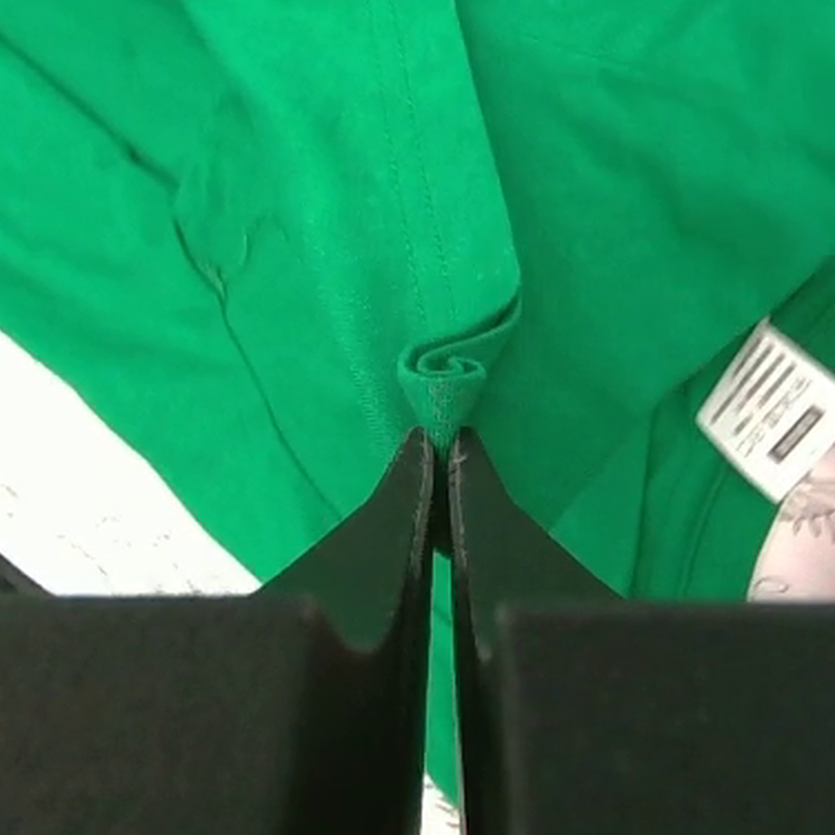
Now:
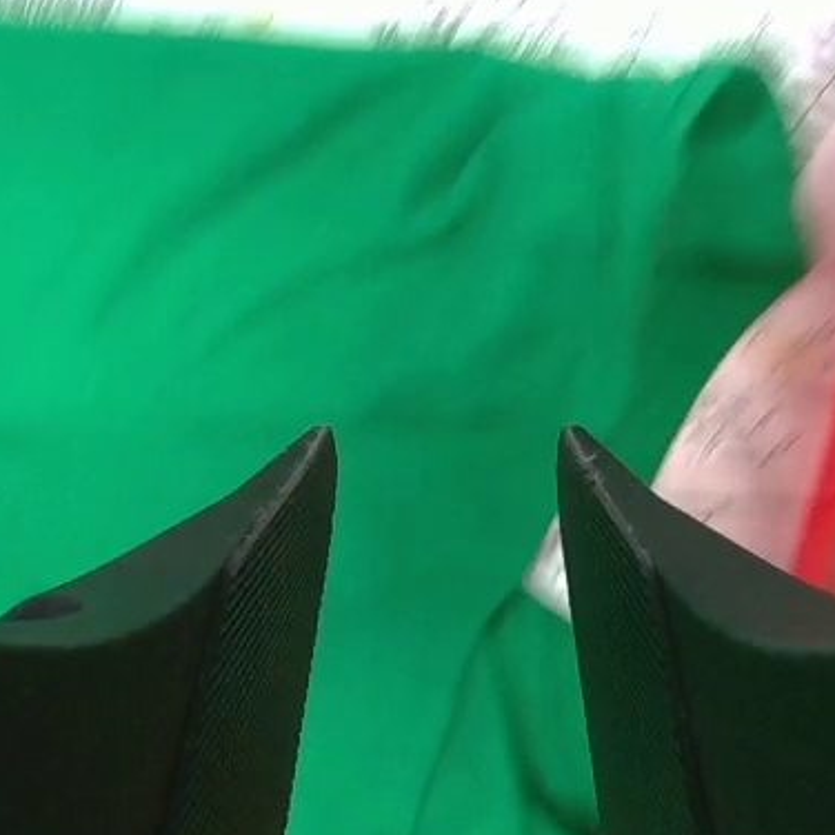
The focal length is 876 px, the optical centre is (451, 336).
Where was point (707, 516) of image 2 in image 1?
out of view
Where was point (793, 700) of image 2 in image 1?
on the gripper
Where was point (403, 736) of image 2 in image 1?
hidden
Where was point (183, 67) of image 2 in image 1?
out of view
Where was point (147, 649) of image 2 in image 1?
on the gripper
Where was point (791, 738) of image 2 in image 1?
on the gripper
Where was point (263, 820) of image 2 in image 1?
on the gripper
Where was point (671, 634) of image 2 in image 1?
on the gripper
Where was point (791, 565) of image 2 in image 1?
out of view
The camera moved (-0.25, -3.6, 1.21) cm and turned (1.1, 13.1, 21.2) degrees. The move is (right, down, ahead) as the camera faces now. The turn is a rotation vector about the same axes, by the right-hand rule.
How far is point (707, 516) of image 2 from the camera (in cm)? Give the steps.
Same point in image 1: out of view, so can't triangulate
Depth by eye ≈ 21.6 cm
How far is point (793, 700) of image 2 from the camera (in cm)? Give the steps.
Same point in image 1: it moves with the camera, so can't triangulate
Depth by eye ≈ 4.6 cm
